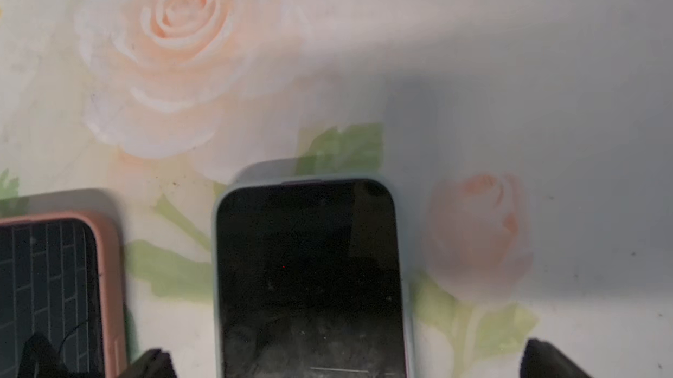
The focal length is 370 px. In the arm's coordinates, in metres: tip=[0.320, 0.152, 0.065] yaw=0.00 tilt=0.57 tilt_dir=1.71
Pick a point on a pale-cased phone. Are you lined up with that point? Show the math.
Pale-cased phone: at (311, 310)
Where the gripper would land: (350, 305)
Offset right in the picture ~ -0.016 m
Offset up in the picture ~ -0.002 m
Picture right, in the arm's axes = (cos(yaw), sin(yaw)) = (cos(0.00), sin(0.00)) = (1.000, 0.000)
Picture up, in the arm's axes = (-sin(yaw), cos(yaw)) = (0.000, 1.000)
Move = offset right * picture right + offset up * picture up = -0.016 * (1.000, 0.000) + (-0.002) * (0.000, 1.000) = (-0.016, -0.002) m
Target = tip + move = (0.320, 0.152) + (-0.016, -0.002) = (0.304, 0.150) m
Length of the move = sqrt((-0.016)**2 + (-0.002)**2) = 0.016 m
Lined up (within 0.02 m)? 0.016 < 0.02, so yes
